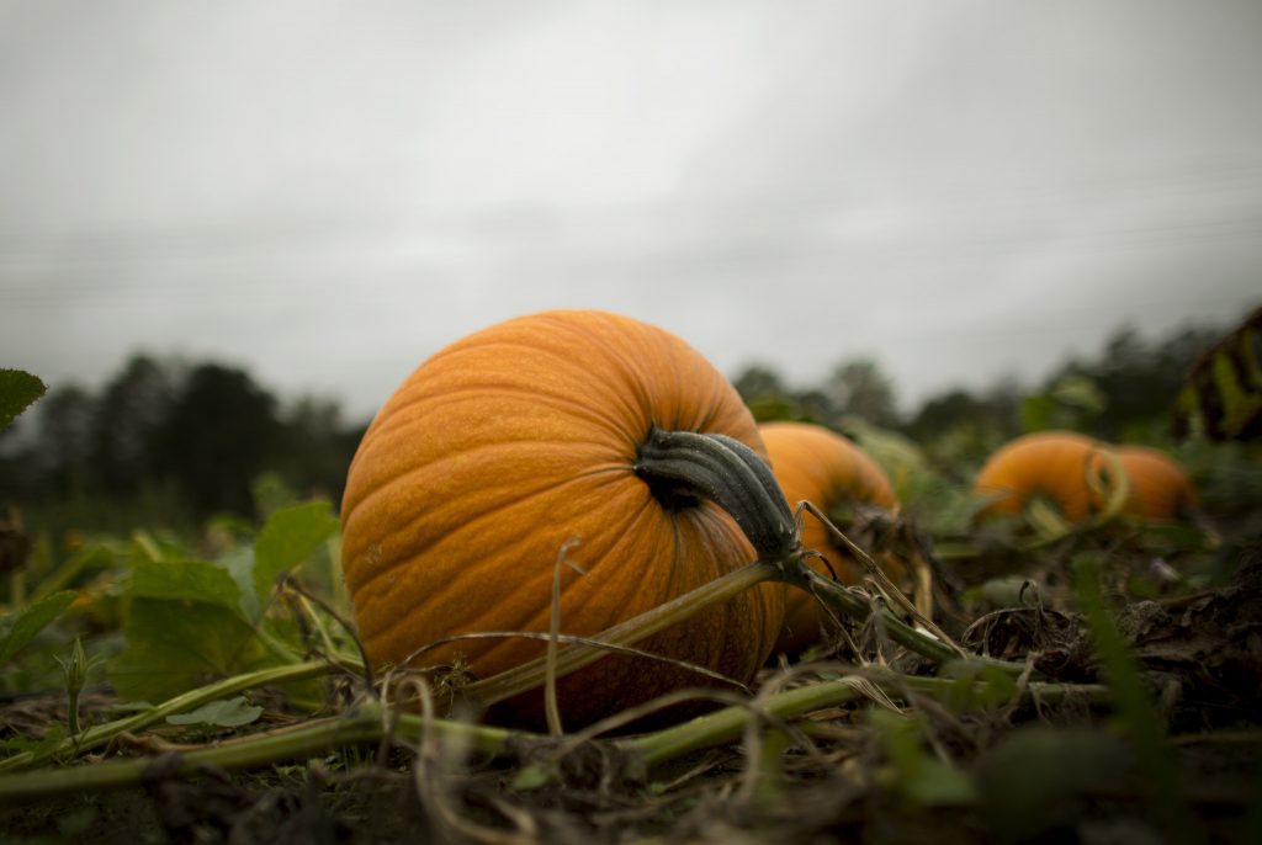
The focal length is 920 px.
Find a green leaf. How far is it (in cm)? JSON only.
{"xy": [180, 648], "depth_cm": 70.5}
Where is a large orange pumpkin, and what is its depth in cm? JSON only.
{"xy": [546, 489], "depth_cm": 56.6}
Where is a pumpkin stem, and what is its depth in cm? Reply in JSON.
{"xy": [721, 484], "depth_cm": 54.7}
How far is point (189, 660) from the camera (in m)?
0.716
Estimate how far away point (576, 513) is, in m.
0.562
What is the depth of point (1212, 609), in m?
0.511
